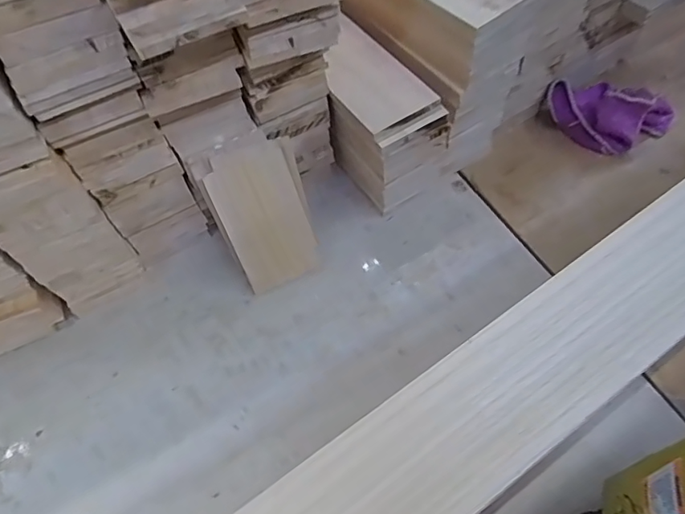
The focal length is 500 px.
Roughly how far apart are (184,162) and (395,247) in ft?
0.710

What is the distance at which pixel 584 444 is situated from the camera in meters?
0.406

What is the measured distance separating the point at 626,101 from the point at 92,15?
1.633ft

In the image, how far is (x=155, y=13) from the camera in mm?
318

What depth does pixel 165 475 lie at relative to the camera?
0.421 metres

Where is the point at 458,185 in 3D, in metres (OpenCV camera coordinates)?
(0.126, -0.077, 0.544)

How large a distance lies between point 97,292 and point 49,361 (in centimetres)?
7.7

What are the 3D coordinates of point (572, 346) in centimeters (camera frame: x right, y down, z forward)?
(14.0, 5.4, 30.3)

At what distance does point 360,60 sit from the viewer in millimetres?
493

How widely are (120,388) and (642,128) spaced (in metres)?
0.597

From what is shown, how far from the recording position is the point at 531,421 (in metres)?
0.287

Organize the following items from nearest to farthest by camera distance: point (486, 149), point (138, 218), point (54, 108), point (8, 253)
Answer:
point (54, 108)
point (8, 253)
point (138, 218)
point (486, 149)

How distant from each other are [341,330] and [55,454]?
0.267 metres

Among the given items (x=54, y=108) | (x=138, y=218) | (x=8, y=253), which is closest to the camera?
(x=54, y=108)

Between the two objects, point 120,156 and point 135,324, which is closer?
point 120,156

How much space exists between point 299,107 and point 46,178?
8.77 inches

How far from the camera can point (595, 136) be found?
54.1cm

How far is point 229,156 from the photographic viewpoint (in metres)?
0.452

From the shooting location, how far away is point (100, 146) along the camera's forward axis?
0.406m

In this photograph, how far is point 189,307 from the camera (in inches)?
19.62

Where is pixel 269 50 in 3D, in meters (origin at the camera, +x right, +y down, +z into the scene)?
(-0.056, -0.157, 0.387)

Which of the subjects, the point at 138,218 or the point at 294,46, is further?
the point at 138,218
